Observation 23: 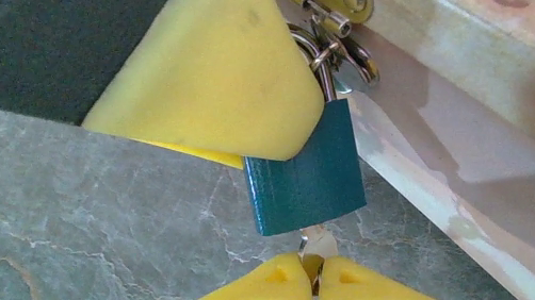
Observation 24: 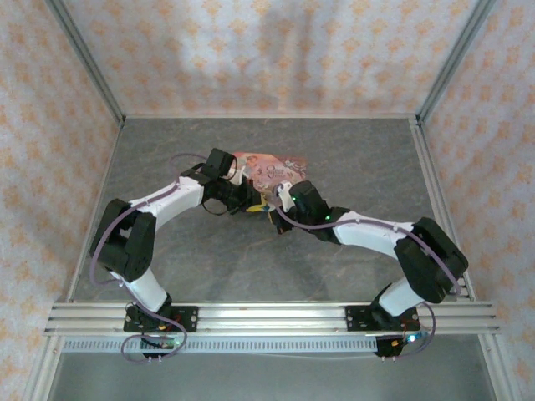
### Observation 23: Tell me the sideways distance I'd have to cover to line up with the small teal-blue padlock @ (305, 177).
Left: 3 millimetres

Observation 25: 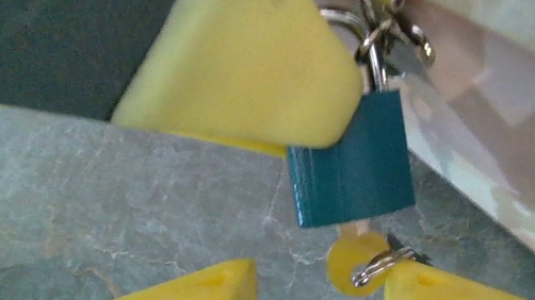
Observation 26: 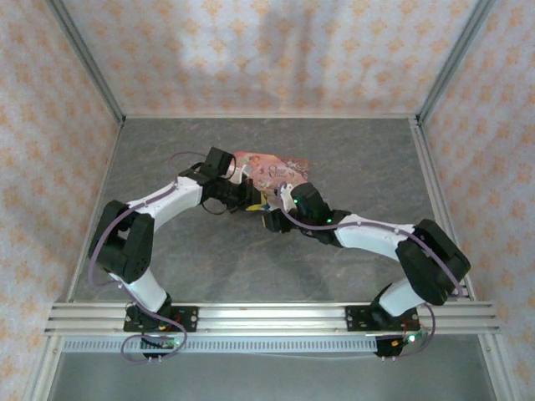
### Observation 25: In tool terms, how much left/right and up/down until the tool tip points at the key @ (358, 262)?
Right: 8 millimetres / up: 5 millimetres

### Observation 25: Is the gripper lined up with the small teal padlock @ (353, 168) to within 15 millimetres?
No

